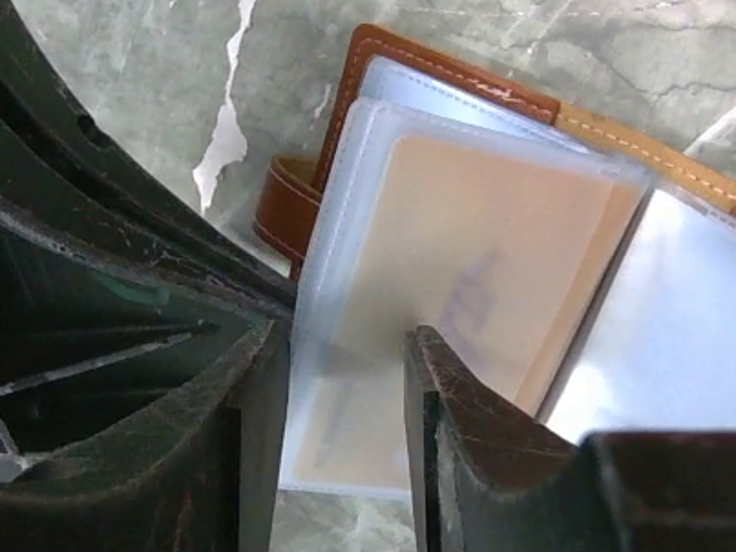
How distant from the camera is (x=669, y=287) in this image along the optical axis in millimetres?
150

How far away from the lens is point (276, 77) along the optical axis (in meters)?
0.205

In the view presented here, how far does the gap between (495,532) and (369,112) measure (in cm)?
8.8

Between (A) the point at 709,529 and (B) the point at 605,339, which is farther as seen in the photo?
(B) the point at 605,339

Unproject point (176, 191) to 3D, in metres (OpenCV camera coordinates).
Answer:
(-0.065, -0.029, 0.242)

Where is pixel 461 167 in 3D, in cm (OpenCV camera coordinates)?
(1.8, -2.1, 13.8)

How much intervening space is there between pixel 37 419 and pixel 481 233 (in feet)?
0.352

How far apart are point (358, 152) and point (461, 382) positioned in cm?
5.0

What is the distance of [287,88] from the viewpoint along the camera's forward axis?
8.00 inches

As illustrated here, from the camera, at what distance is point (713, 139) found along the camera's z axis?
0.141 meters

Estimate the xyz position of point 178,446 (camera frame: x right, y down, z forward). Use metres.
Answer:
(-0.023, 0.020, 0.086)

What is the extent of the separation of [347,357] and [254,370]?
0.032 m

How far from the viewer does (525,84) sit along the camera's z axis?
0.162 meters

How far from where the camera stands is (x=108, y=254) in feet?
0.458

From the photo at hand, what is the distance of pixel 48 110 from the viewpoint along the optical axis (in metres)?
0.145

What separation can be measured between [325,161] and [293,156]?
16 millimetres

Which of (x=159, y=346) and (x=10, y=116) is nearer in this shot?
(x=10, y=116)

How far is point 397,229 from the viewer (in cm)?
14.2

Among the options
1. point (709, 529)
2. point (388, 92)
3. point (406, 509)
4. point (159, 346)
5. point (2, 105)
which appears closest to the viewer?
point (709, 529)

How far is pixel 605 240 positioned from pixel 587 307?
1.7 cm

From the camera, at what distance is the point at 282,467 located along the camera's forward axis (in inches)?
6.45

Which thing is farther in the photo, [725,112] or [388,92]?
[388,92]

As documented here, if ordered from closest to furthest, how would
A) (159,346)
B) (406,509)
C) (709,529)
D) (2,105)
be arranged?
(709,529)
(2,105)
(159,346)
(406,509)
